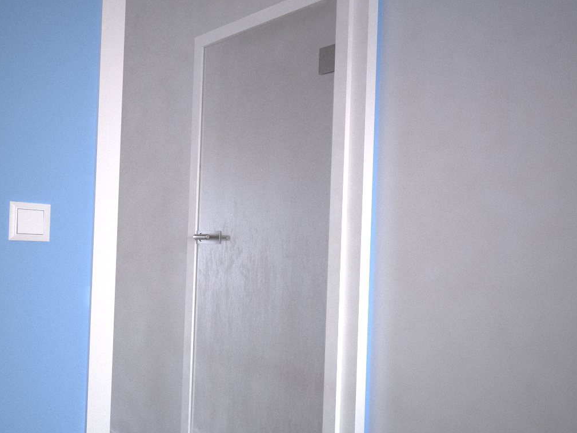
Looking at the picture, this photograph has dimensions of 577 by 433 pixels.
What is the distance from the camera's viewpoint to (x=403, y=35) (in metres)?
1.87

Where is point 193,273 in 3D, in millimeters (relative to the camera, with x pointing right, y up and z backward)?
(-456, -277, -2428)

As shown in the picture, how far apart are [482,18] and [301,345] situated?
1310 millimetres

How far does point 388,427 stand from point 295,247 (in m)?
0.76

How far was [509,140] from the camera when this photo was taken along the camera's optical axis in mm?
1560

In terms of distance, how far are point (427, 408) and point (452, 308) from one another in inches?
14.1

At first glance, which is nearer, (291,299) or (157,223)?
(291,299)

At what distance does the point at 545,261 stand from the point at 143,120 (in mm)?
2568

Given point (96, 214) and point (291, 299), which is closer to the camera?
point (96, 214)

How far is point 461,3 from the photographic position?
1.71 m

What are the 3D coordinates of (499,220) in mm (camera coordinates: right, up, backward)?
(649, -14, -1562)

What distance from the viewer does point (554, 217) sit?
145 cm

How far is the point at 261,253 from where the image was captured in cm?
214

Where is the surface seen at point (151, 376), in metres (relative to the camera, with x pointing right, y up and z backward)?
(-0.82, -0.96, -3.00)

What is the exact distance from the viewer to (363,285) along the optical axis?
1.83 metres

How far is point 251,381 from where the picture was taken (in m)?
2.13

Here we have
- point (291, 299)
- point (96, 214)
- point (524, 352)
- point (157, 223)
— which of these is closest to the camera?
point (96, 214)

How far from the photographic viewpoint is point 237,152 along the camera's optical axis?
90.1 inches

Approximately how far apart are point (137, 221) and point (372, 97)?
1.91m

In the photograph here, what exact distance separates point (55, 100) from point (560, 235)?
4.43ft

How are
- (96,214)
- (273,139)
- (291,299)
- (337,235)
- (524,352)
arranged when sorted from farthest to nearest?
(273,139), (291,299), (337,235), (524,352), (96,214)

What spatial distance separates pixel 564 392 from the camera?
1.39 m

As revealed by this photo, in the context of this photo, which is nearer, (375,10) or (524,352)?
(524,352)
